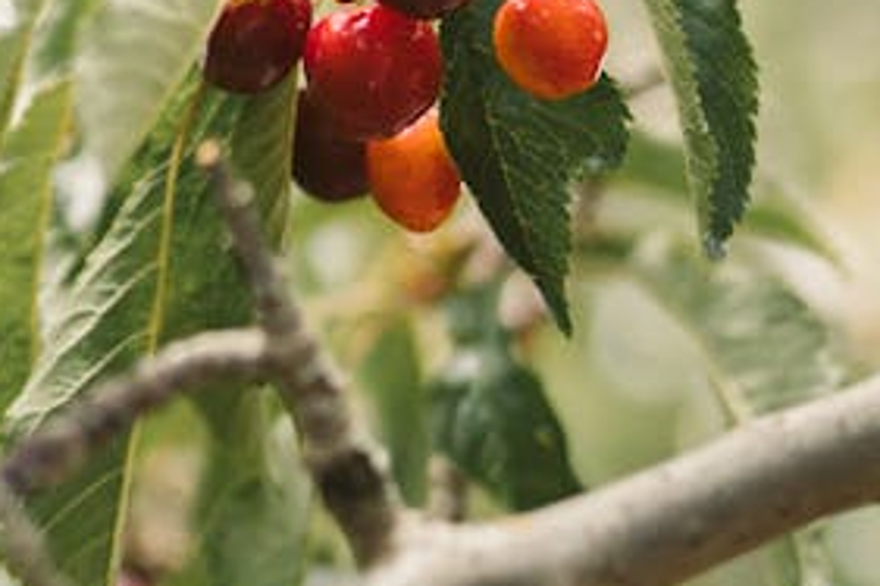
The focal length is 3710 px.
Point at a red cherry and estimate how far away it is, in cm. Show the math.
Position in the image: (374, 67)
Opposite edges: (311, 26), (430, 104)
Apparent span = sqrt((430 - 311)^2 + (104 - 26)^2) = 142 px
True span ≈ 2.1 cm
Depth = focal length * true span / apparent span = 3710 * 2.1 / 142 = 54.9 cm
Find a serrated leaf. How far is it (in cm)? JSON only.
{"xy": [148, 311], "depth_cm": 53.9}
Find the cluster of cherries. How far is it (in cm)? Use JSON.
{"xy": [393, 48], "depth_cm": 54.4}
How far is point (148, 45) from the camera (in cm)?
48.7
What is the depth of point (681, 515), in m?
0.45
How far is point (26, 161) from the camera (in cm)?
53.8
